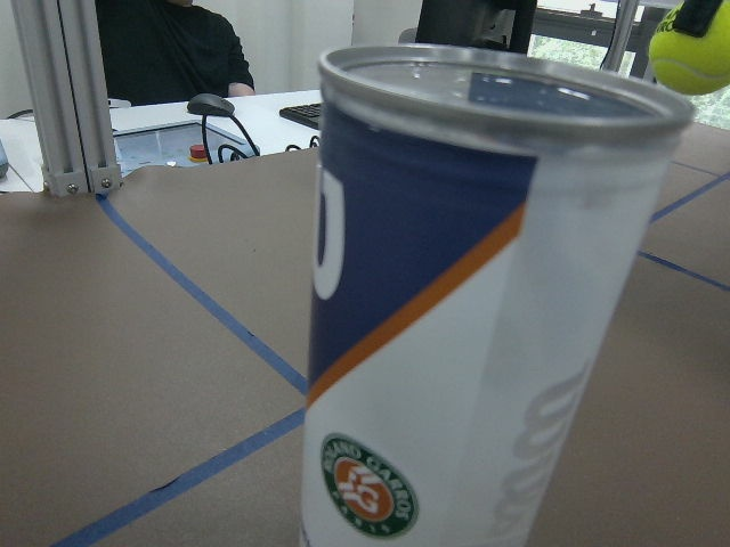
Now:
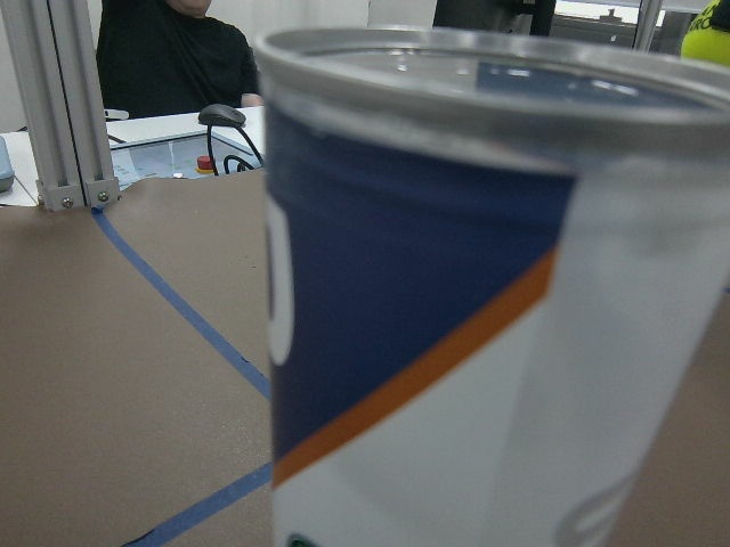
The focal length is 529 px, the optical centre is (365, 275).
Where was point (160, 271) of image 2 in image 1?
[165, 254]
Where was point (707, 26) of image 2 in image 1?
[671, 29]
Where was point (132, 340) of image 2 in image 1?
[145, 316]
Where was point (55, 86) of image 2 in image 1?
[62, 76]
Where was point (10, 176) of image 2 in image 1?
[4, 163]
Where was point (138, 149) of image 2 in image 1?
[128, 138]
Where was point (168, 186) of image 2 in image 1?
[166, 173]
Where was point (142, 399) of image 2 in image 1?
[158, 368]
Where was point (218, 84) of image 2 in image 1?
[206, 74]
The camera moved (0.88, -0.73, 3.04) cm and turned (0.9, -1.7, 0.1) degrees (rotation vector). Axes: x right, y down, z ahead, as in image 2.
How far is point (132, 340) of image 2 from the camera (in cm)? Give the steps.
Match in image 1: (145, 316)
Lens distortion: small
With the camera's turn undone = (145, 316) rotated by (-0.9, 1.7, -0.1) degrees = (163, 324)
Shift in x = 163 - 132 = 31 px
Pixels from centre = 163 - 365 = -202 px
Depth = (focal length * move right - pixels from centre * move ahead) / shift = (529 * 0.88 - (-202) * 3.04) / 31 = (465.52 - (-614.08)) / 31 = 1079.6 / 31 = 34.8 cm
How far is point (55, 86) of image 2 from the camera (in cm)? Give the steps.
Match in image 1: (62, 76)
Lens distortion: small
With the camera's turn undone = (62, 76) rotated by (-0.9, 1.7, -0.1) degrees = (84, 89)
Shift in x = 84 - 55 = 29 px
Pixels from centre = 84 - 365 = -281 px
Depth = (focal length * move right - pixels from centre * move ahead) / shift = (529 * 0.88 - (-281) * 3.04) / 29 = (465.52 - (-854.24)) / 29 = 1319.76 / 29 = 45.5 cm
